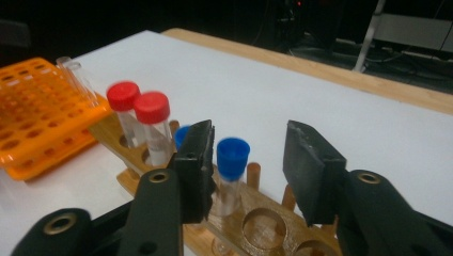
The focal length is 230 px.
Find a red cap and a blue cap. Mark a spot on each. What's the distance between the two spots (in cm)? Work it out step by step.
Red cap: pixel (152, 107), depth ~ 13.5 cm
Blue cap: pixel (233, 147), depth ~ 11.1 cm
Difference in the image plane ~ 5.1 cm
Depth difference = 13.5 - 11.1 = 2.4 cm
Total distance = sqrt(difference in the image plane**2 + depth difference**2) = sqrt(5.1**2 + 2.4**2) = 5.6 cm
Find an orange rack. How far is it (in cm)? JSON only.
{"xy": [47, 115], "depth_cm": 28.1}
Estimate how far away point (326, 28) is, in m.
1.636
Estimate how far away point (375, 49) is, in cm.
186.7
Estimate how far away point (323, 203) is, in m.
0.075
